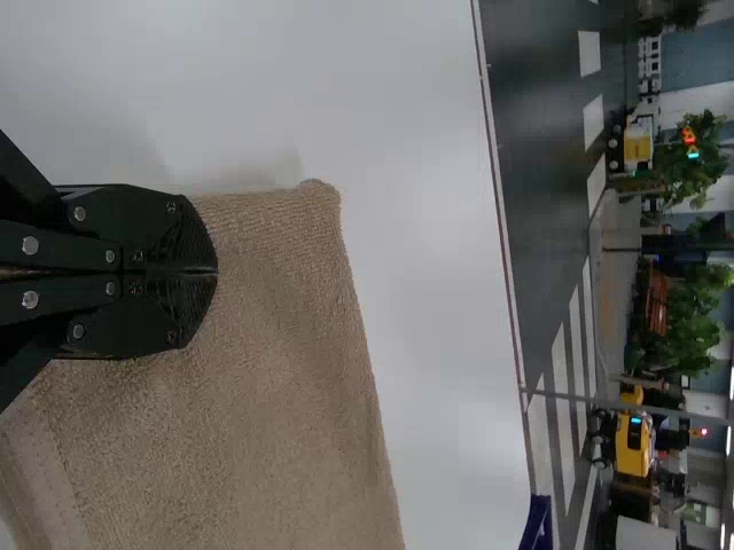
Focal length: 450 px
Q1. Could you check which is nearer to the camera, pixel 694,72 or pixel 710,130?
A1. Should be pixel 710,130.

Q2. From where this photo was taken, how far away is pixel 438,89? [feet]
A2. 1.4 feet or so.

Q3. If I'm looking through this camera, how far away is pixel 635,429? [feet]
A3. Roughly 20.4 feet from the viewpoint.

Q4. Can you tell how far pixel 624,441 is from the camera? [feet]
A4. Pixel 624,441 sits about 20.7 feet away.

Q5. Could you check if pixel 648,244 is closer to the camera than 40 feet? True or false?
A5. True

Q6. Distance between pixel 569,336 and pixel 624,441 please
[feet]
A6. Close to 8.2 feet.

Q7. So how far away from us is pixel 569,336 in this picture? [feet]
A7. Maybe 16.7 feet.

